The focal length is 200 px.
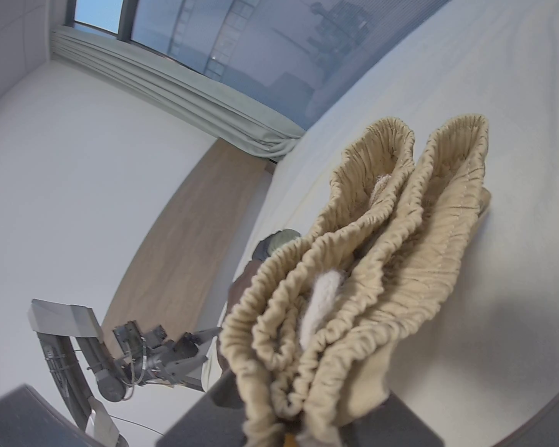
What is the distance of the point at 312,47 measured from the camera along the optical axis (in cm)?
89.4

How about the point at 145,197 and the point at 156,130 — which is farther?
the point at 156,130

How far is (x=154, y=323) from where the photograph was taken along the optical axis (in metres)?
0.754

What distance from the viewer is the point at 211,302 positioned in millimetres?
914

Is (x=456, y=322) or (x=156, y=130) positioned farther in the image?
(x=156, y=130)

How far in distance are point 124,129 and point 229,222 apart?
3.173ft

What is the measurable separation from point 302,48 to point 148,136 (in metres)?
1.091

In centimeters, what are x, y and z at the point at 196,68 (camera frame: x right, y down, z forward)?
(-59.0, -106.9, 112.9)

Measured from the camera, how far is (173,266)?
2.939 feet

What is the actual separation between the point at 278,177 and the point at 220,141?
1.683 feet

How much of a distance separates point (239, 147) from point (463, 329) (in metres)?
1.393

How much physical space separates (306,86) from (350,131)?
29.66 inches

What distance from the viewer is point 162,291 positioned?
82.9cm

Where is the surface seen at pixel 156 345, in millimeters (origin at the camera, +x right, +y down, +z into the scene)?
(-228, 217, 297)

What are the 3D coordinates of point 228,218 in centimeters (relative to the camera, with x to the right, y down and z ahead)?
(-29.1, -3.1, 111.9)

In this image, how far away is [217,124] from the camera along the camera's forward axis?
1213 millimetres

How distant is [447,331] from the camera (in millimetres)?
139

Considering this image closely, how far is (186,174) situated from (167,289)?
67.2 cm

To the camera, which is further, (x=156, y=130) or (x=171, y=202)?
(x=156, y=130)

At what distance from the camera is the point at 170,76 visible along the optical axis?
1.007 metres

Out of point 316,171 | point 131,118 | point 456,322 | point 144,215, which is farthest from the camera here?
point 131,118

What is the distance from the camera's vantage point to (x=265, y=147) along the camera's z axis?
127.8 cm

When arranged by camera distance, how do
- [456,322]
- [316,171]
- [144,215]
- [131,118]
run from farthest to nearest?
[131,118] → [144,215] → [316,171] → [456,322]
